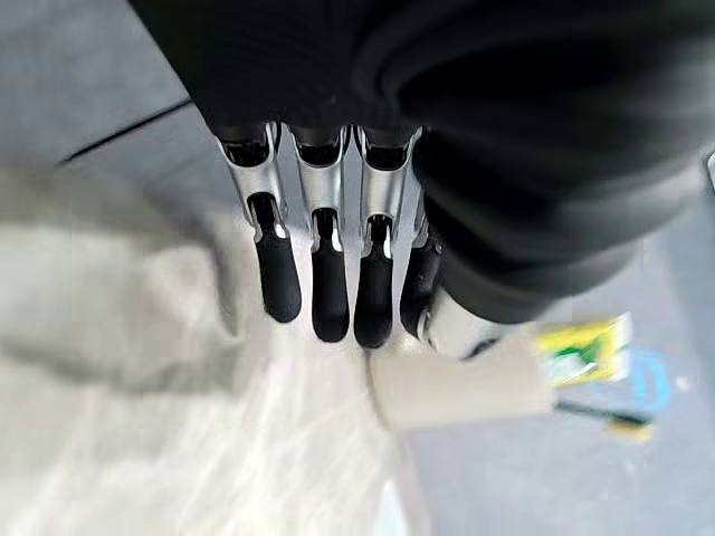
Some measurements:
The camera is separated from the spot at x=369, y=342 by 13 cm.
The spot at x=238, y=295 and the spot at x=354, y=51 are 12 cm apart.
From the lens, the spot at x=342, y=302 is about 14 cm away.
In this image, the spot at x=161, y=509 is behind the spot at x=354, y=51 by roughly 3 cm.
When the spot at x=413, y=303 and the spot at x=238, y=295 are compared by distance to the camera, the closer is the spot at x=413, y=303.
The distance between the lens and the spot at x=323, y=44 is 6 cm.
